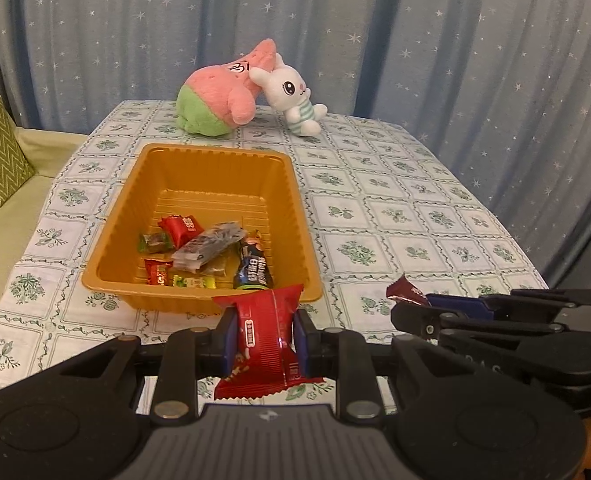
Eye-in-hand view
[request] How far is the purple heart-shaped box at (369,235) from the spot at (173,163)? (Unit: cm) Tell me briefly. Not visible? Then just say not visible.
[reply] not visible
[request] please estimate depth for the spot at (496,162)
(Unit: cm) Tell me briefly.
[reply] 93.0 cm, roughly.
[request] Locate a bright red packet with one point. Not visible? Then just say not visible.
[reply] (265,332)
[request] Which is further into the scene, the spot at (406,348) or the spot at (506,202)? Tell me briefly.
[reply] Probably the spot at (506,202).
